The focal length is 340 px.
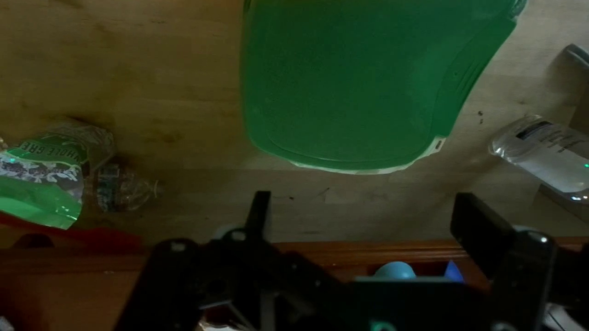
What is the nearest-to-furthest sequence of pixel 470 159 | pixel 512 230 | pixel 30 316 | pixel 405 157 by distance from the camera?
pixel 512 230
pixel 405 157
pixel 30 316
pixel 470 159

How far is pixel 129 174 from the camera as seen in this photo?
0.526 m

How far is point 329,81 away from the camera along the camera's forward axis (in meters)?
0.300

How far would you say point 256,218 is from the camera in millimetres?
129

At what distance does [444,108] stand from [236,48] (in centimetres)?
30.6

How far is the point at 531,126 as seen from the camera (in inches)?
22.68

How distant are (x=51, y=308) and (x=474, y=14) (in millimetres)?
606

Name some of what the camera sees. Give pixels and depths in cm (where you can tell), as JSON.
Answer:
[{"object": "clear bottle", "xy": [548, 151]}, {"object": "green bag", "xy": [42, 191], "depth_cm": 34.9}]

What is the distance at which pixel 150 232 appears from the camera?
1.987 feet

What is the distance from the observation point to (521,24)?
1.736 ft

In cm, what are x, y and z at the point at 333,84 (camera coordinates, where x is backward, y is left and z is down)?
(-30.2, -3.3, -7.4)

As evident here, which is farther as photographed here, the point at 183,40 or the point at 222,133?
the point at 222,133

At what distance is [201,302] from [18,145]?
400 millimetres

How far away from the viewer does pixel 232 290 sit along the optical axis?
0.115 m

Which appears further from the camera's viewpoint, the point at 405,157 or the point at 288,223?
the point at 288,223

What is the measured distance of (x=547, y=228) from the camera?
745 mm

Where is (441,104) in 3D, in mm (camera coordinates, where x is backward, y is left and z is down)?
(-320, -137, -60)

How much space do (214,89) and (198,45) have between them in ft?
0.215
